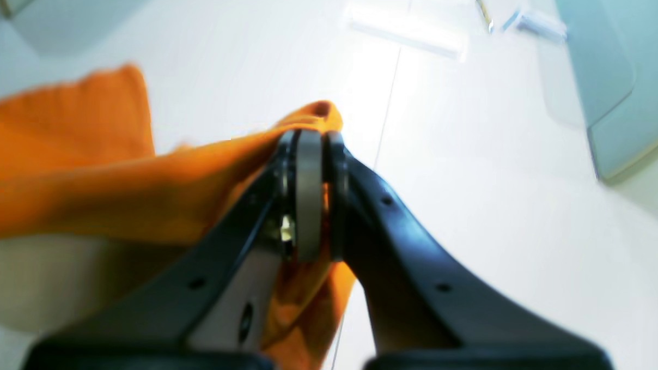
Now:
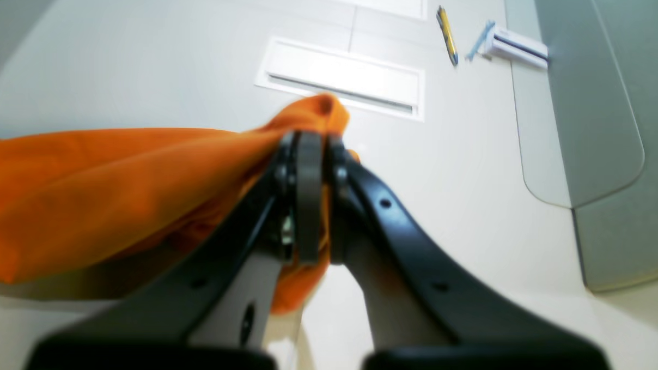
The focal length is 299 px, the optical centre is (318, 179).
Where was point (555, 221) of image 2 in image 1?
[573, 135]
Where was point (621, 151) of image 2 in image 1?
[623, 76]
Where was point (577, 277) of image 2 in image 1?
[592, 171]
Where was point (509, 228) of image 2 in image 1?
[535, 133]
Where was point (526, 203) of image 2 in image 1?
[549, 121]
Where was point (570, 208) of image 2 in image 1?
[585, 129]
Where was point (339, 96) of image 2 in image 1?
[402, 41]
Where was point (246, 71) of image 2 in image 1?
[334, 19]
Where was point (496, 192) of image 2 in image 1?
[525, 111]
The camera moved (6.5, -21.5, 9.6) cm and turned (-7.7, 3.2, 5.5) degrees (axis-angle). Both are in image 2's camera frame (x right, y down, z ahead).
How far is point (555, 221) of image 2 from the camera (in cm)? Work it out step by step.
In image 1: (573, 135)
Lens distortion: small
Corrected for the turn = (573, 135) rotated by (7.7, -3.2, -5.5) degrees = (546, 72)
Shift in y = 72 − 221 = -149 px
Pixels from centre = 72 − 179 = -107 px
Depth = (focal length × move down − pixels from centre × move ahead) ÷ shift = (299 × (-21.5) − (-107) × 9.6) ÷ (-149) = (-6428.5 − (-1027.2)) ÷ (-149) = -5401.3 ÷ (-149) = 36.3 cm
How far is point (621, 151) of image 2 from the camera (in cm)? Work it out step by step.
In image 1: (623, 76)
Lens distortion: small
Corrected for the turn = (623, 76) rotated by (7.7, -3.2, -5.5) degrees = (595, 7)
Shift in y = 7 − 151 = -144 px
Pixels from centre = 7 − 179 = -172 px
Depth = (focal length × move down − pixels from centre × move ahead) ÷ shift = (299 × (-21.5) − (-172) × 9.6) ÷ (-144) = (-6428.5 − (-1651.2)) ÷ (-144) = -4777.3 ÷ (-144) = 33.2 cm
